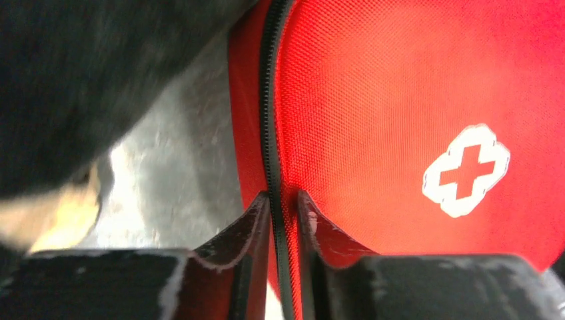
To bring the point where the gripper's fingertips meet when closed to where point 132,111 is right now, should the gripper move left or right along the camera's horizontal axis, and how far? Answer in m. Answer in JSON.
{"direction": "left", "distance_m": 0.059}

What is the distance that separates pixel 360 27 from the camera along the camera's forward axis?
0.134 m

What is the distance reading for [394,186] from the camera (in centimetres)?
16.8

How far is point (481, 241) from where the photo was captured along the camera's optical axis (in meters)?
0.205

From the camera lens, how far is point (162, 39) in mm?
102

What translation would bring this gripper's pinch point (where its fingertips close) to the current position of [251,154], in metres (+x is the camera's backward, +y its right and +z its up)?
(-0.013, -0.018, 0.022)

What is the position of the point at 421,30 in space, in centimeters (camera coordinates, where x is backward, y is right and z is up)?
(-14.6, 6.9, 6.7)

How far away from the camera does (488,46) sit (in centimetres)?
16.2

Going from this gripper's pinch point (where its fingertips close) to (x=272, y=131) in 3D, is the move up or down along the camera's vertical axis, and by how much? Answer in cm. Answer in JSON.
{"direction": "up", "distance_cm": 3.2}

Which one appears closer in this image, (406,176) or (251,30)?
(251,30)

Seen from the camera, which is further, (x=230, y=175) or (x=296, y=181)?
(x=230, y=175)

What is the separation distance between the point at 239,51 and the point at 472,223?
19.0cm

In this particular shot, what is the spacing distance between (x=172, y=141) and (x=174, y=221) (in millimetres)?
60

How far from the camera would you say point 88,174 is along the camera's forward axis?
160 mm

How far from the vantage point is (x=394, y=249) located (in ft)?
0.593

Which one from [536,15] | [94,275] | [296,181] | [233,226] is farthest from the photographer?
[536,15]

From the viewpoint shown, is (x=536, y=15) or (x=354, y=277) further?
(x=536, y=15)

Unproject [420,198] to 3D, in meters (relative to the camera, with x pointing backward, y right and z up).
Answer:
(-0.178, 0.083, -0.023)

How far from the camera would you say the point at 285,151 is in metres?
0.137

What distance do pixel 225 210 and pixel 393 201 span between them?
0.125 metres

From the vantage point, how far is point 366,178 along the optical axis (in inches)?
6.31

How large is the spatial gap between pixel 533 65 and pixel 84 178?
0.900 feet

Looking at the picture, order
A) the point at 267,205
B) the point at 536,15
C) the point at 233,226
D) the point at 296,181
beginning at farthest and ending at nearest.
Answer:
the point at 536,15, the point at 296,181, the point at 267,205, the point at 233,226

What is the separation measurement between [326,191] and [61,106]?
11.6cm

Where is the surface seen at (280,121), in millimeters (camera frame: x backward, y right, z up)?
(-132, -3, 18)

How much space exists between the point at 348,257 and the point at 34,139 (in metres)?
0.094

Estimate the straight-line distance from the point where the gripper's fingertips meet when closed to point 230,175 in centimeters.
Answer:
8.2
